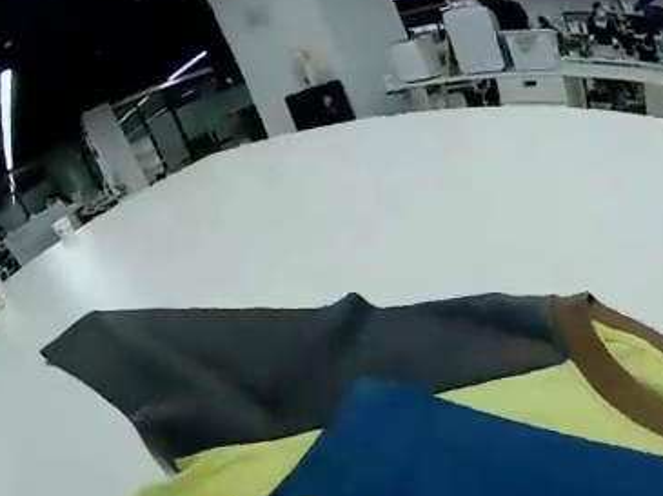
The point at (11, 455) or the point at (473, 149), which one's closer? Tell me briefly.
The point at (11, 455) is the nearer one.
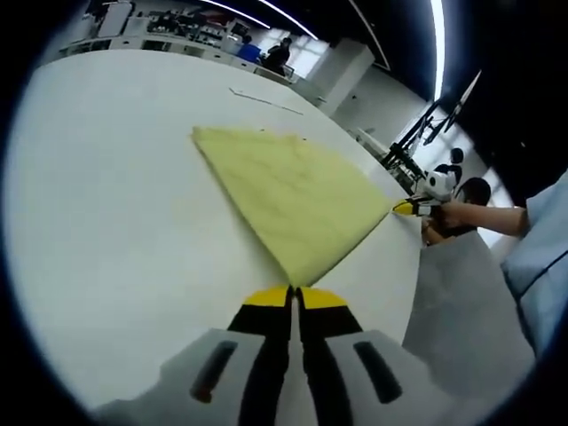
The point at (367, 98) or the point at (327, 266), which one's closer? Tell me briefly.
The point at (327, 266) is the nearer one.
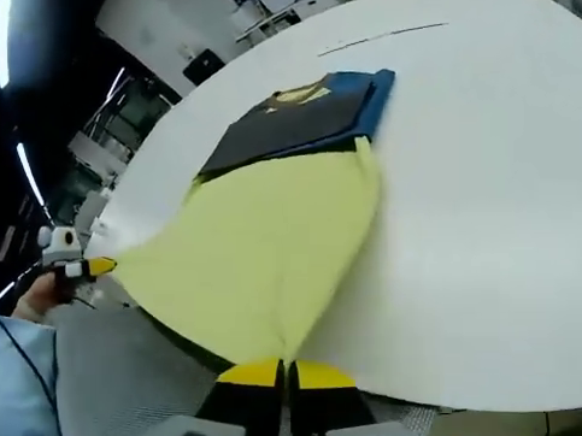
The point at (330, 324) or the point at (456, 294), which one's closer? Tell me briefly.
The point at (456, 294) is the nearer one.
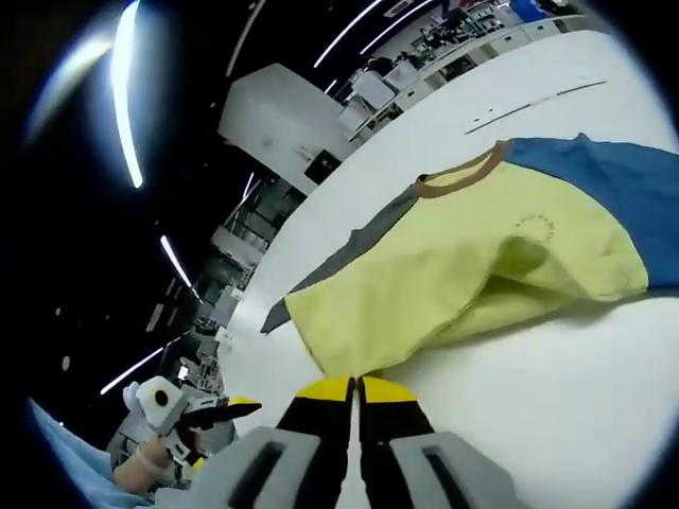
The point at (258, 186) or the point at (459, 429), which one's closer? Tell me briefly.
The point at (459, 429) is the nearer one.
